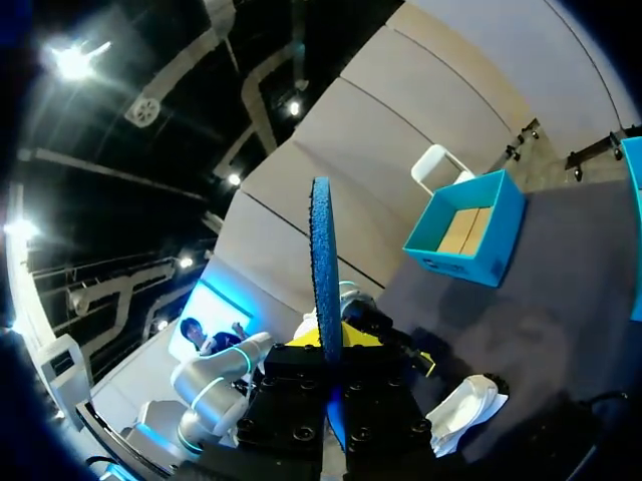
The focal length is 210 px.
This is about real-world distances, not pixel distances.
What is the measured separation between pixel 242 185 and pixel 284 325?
1383mm

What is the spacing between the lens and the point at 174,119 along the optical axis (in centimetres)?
248.7

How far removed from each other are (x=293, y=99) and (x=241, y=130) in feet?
5.38

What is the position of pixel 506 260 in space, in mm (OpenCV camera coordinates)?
(456, 36, 427)

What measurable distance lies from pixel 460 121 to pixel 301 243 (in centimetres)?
191.4

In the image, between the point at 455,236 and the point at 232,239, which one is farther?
the point at 232,239

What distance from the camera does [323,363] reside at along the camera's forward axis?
0.07 metres

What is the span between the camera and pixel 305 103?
190.44 inches

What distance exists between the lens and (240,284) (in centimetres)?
193.7

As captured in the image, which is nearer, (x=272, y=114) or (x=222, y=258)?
(x=222, y=258)

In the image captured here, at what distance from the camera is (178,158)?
329.1 centimetres

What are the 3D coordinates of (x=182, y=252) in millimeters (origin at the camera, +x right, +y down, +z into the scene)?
(-4446, 160, 4972)

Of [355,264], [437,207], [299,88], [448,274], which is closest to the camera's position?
[448,274]

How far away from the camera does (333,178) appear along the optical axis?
1.87m

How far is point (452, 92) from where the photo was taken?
139.0 centimetres

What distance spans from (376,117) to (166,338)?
13.285 feet

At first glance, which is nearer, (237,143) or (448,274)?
(448,274)

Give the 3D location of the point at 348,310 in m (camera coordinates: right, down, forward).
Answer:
(0.024, 0.115, 0.370)

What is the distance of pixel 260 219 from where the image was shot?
1649 mm

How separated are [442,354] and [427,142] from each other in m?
1.91

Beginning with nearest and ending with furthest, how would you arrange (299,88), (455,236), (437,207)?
(455,236)
(437,207)
(299,88)

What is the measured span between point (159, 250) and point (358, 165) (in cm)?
537.0

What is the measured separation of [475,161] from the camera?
1.67 m
